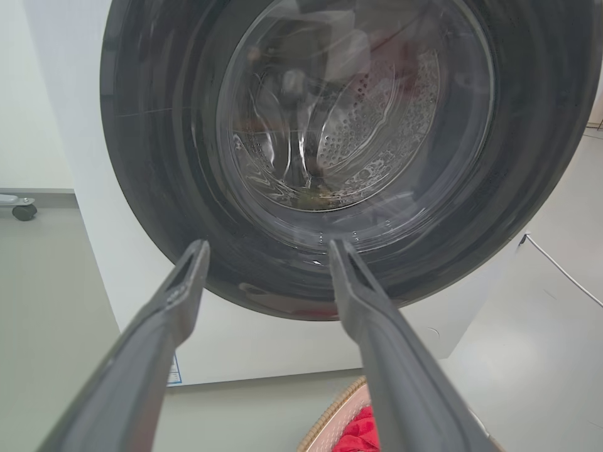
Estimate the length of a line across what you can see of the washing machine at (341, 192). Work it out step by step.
Real span: about 56.5 cm
Edge pixels: (75, 192), (550, 192)
Span in pixels = 550 - 75 = 475 px
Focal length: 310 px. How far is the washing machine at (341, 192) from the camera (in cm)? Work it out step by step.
Depth = focal length * real span / span in pixels = 310 * 56.5 / 475 = 36.9 cm
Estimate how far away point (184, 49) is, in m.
0.247
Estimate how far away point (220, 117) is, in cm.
30.4
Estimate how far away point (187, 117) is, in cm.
28.3
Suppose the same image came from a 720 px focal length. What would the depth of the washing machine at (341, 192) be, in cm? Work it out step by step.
Depth = focal length * real span / span in pixels = 720 * 56.5 / 475 = 85.6 cm
